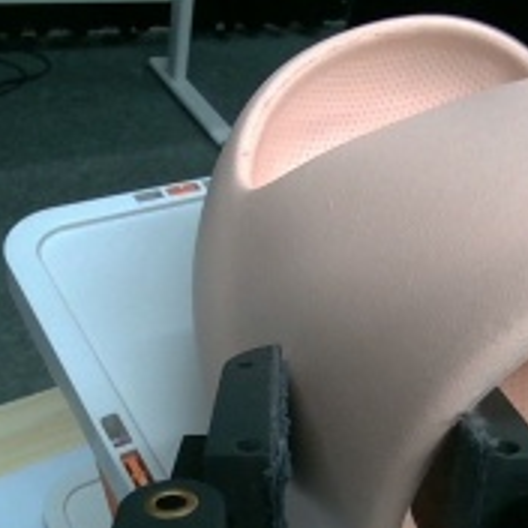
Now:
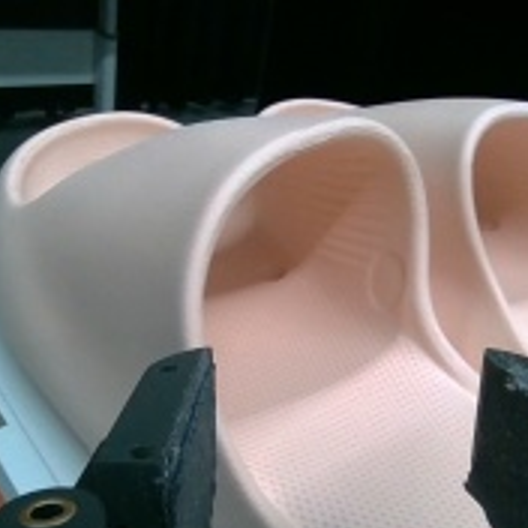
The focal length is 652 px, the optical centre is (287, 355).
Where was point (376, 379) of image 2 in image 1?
out of view
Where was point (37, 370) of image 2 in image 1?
hidden
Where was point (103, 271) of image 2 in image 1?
[331, 383]
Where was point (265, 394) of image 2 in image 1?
out of view
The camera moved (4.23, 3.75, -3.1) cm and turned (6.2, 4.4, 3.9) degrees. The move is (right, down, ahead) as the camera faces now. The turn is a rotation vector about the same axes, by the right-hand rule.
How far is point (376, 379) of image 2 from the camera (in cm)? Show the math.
Same point in image 1: out of view, so can't triangulate
Depth by eye: about 17.3 cm
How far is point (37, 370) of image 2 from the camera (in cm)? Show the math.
Same point in image 1: hidden, so can't triangulate
Depth by eye: about 17.2 cm
